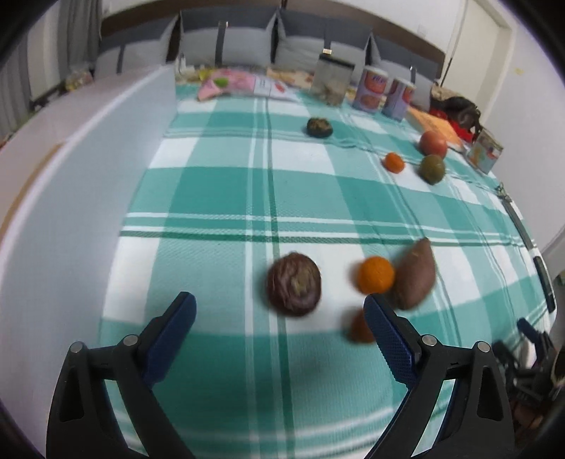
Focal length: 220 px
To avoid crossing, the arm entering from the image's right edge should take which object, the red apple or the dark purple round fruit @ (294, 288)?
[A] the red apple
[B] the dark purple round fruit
A
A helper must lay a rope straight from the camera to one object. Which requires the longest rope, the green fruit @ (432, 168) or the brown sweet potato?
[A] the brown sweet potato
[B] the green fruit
B
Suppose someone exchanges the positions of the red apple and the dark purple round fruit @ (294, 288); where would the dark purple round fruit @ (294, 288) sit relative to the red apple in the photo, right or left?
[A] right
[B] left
A
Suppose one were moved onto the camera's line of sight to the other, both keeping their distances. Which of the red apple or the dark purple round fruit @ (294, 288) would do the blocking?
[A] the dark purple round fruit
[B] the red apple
A
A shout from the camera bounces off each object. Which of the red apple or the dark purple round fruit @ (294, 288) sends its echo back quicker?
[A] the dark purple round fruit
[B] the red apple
A
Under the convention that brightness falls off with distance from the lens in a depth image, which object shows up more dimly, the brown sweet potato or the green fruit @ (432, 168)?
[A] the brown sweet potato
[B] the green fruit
B
